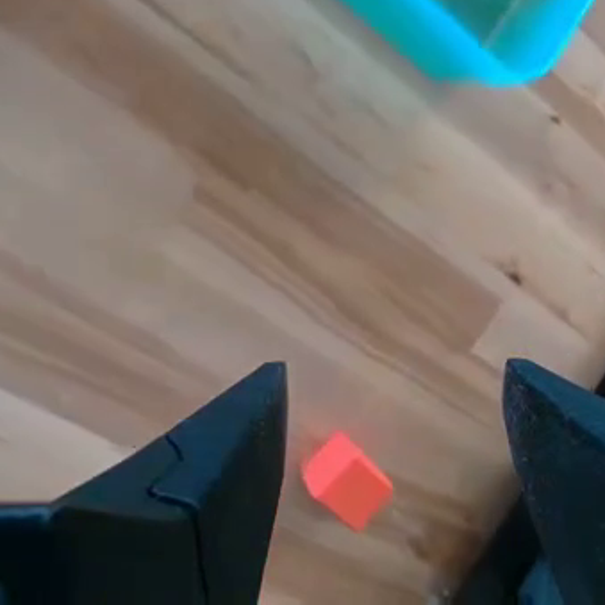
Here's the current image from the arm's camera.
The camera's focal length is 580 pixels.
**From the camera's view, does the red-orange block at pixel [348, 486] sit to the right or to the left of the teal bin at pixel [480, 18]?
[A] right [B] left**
B

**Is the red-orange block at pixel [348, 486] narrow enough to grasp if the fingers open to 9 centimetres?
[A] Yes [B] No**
A

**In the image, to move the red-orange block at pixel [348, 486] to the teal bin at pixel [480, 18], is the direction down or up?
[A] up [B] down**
A

